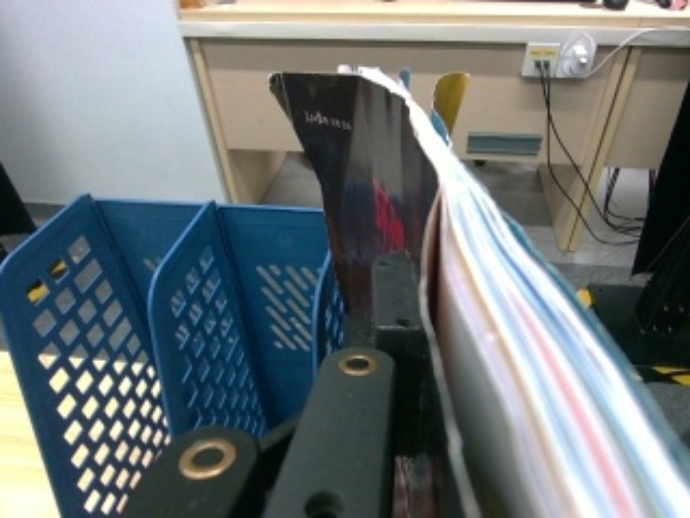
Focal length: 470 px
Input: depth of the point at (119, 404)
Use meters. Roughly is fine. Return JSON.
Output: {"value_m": 0.34}
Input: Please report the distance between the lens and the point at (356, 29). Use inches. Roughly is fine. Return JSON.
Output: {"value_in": 47}
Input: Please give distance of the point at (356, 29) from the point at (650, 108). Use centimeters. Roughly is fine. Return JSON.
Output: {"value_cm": 81}
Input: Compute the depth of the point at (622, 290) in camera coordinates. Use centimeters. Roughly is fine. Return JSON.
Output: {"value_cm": 135}
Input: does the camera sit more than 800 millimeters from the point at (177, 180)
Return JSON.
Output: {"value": true}
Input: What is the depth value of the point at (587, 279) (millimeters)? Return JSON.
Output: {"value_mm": 1425}
